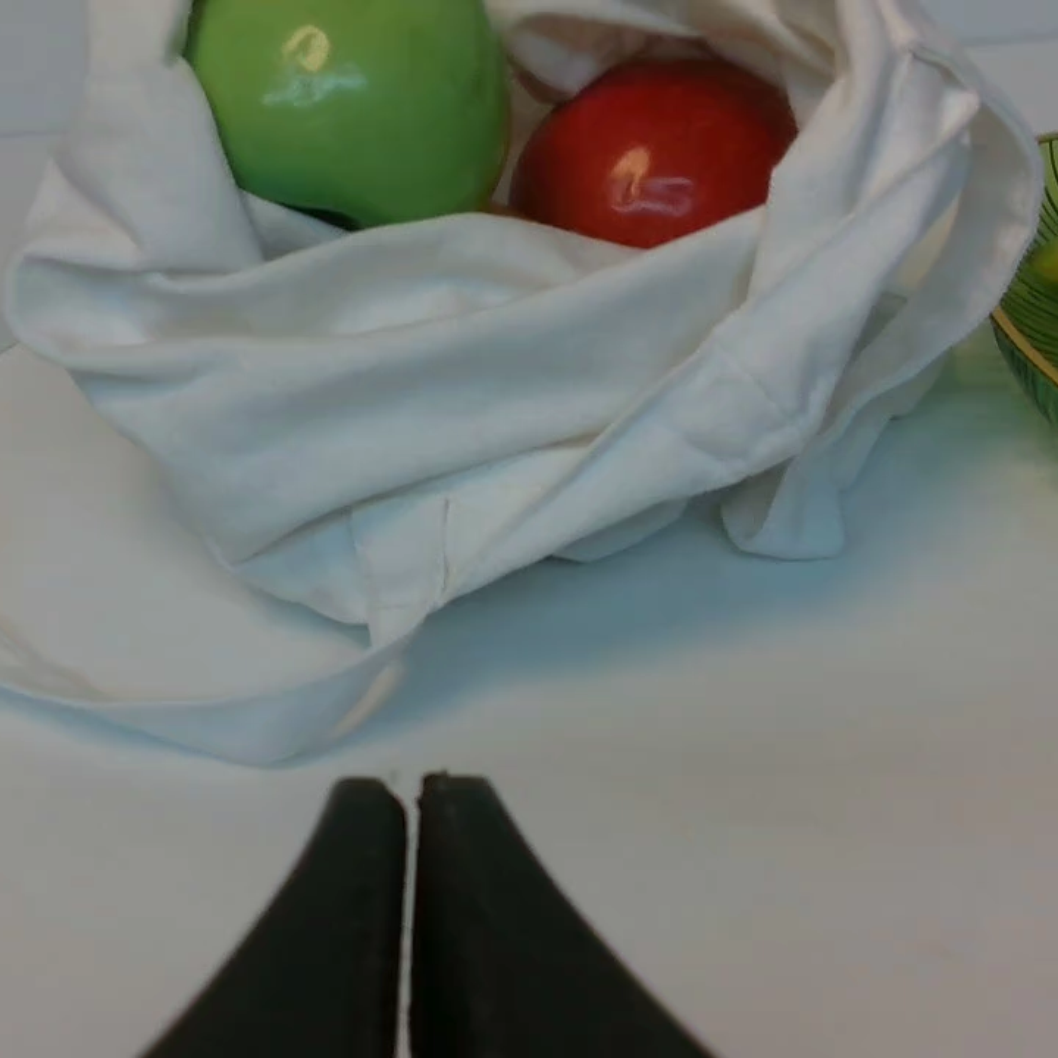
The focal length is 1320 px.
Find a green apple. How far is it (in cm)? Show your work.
Location: (353, 85)
Opposite edges: (213, 113), (507, 113)
Size in pixels = 507 − 213 = 294 px
Actual size ≈ 6.6 cm
Depth = focal length × actual size ÷ size in pixels = 1320 × 6.6 ÷ 294 = 29.6 cm
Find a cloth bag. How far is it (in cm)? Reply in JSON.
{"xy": [438, 401], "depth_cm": 27.3}
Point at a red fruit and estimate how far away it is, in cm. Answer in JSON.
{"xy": [653, 156], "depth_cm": 28.3}
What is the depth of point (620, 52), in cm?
30.7
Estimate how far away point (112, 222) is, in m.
0.285
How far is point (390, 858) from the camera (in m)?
0.098
